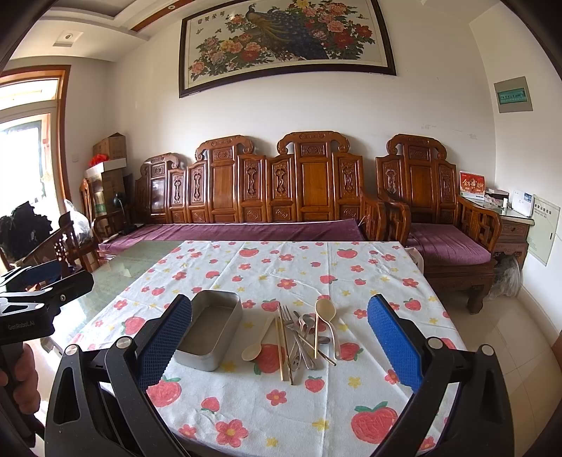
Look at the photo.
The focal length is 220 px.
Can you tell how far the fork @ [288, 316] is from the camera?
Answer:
507 mm
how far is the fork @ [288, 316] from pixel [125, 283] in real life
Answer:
630 mm
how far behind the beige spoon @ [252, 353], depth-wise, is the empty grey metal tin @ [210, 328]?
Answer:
80 mm
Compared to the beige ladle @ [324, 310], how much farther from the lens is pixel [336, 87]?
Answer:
789 mm
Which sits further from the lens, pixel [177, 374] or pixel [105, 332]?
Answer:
pixel [105, 332]
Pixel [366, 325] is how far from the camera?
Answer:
444 mm
